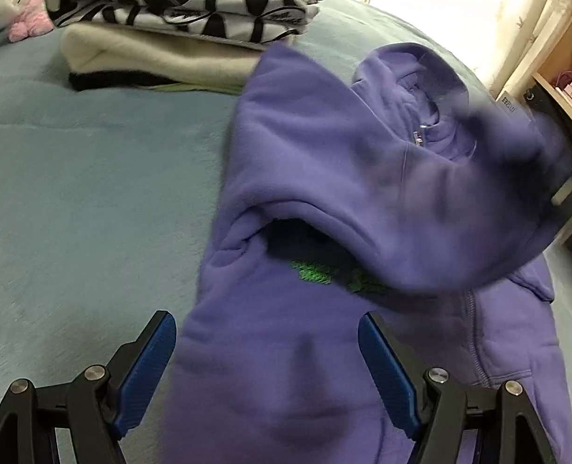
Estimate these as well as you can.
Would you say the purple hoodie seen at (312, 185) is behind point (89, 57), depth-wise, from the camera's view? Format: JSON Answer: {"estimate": false}
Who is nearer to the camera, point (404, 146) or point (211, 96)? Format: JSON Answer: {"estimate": "point (404, 146)"}
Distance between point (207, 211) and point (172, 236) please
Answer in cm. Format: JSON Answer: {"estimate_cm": 3.0}
